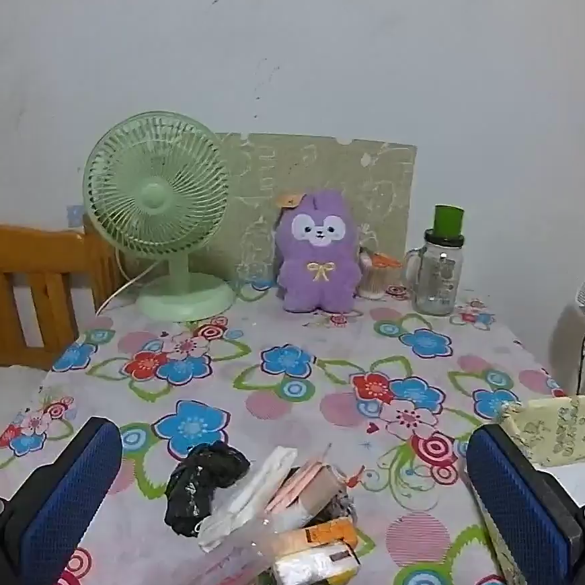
What are the camera-frame x, y, z coordinates of the purple plush toy, in m? The axes are x right, y down, z forward.
(0.039, -0.113, 0.688)
What is the position of the green lid expressed in the camera frame? Axes: x right, y down, z forward. Answer in m.
(0.257, -0.142, 0.645)
Assuming the axes x right, y down, z forward, what is the location of the green desk fan in m relative to the camera?
(-0.181, -0.166, 0.509)
